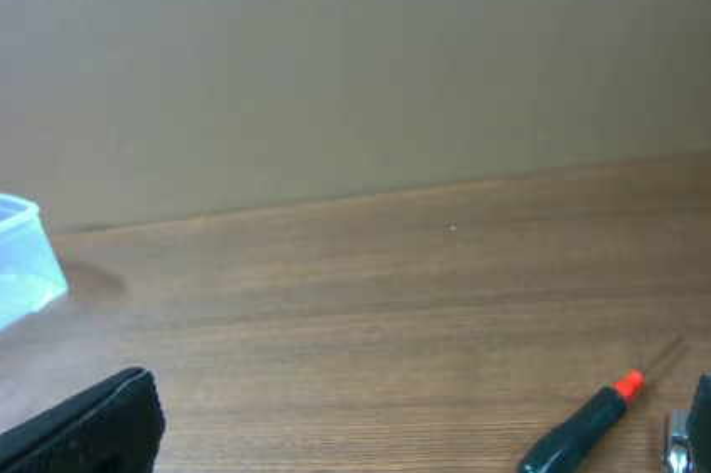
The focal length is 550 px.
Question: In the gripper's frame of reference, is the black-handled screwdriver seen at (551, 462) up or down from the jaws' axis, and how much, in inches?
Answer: 6.3 inches down

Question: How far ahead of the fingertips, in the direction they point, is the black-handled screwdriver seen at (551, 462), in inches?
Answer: 4.8 inches

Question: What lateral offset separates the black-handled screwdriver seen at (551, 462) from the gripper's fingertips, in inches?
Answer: 2.5 inches to the right

